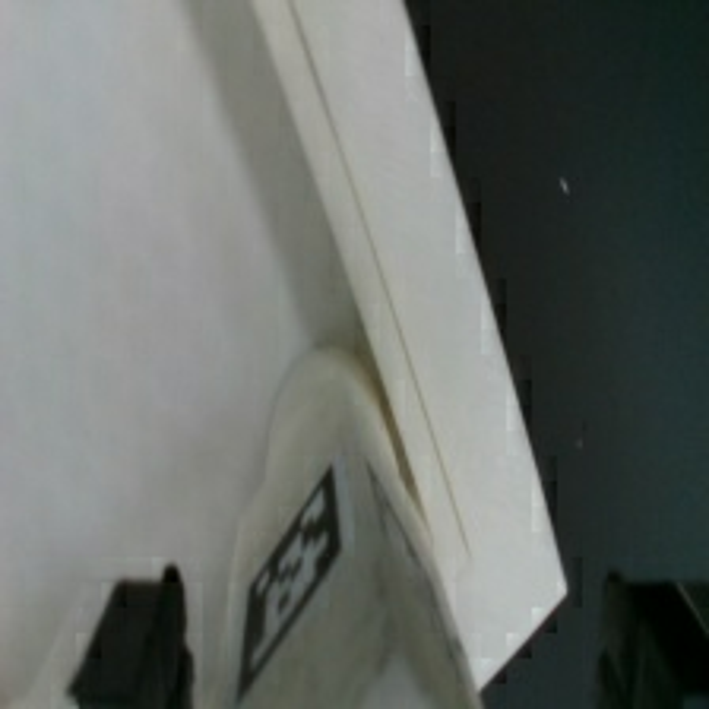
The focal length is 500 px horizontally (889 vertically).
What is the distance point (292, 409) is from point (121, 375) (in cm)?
4.8

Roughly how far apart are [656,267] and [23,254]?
7.04 inches

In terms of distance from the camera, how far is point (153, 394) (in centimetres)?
13.7

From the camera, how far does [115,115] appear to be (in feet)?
0.416

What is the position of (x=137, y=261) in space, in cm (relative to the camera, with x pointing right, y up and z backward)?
(-5.8, 1.3, -13.2)

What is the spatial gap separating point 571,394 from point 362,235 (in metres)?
0.081

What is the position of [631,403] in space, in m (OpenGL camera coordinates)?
(0.086, -0.010, -0.158)

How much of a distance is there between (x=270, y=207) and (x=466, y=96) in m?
0.057

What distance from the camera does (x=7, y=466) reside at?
13.5 centimetres

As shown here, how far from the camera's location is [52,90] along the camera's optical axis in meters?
0.124

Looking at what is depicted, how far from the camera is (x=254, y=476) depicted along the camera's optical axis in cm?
14.2

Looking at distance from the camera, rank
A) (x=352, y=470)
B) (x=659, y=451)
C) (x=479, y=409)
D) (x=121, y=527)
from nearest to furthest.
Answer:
(x=352, y=470), (x=479, y=409), (x=121, y=527), (x=659, y=451)

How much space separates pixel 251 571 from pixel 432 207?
0.058 meters

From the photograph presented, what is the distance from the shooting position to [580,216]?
148 mm

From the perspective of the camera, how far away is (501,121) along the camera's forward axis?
0.142 meters

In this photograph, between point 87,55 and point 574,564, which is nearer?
point 87,55

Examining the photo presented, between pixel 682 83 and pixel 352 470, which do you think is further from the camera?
pixel 682 83

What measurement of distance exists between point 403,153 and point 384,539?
0.055 m

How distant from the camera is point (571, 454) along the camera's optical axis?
15.8cm

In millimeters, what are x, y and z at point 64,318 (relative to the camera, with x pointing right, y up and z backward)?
(-77, 5, -132)

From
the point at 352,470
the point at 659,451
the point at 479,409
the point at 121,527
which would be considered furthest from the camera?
the point at 659,451

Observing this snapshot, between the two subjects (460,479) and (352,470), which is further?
(460,479)

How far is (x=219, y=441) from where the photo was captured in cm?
14.0
